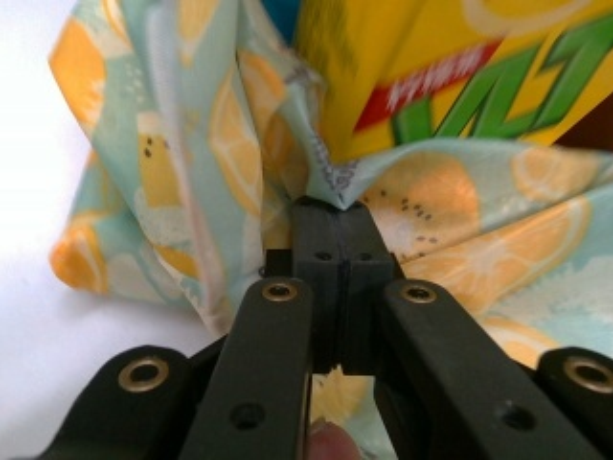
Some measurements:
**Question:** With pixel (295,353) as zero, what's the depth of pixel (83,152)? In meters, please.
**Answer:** Close to 0.073 m.

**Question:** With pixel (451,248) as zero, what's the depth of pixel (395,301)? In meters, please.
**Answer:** Close to -0.046 m.

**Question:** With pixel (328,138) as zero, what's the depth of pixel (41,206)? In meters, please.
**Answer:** Close to 0.022 m.

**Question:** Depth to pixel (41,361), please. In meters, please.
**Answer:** Roughly 0.102 m.

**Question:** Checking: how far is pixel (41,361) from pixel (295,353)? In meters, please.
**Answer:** About 0.079 m, straight-line.

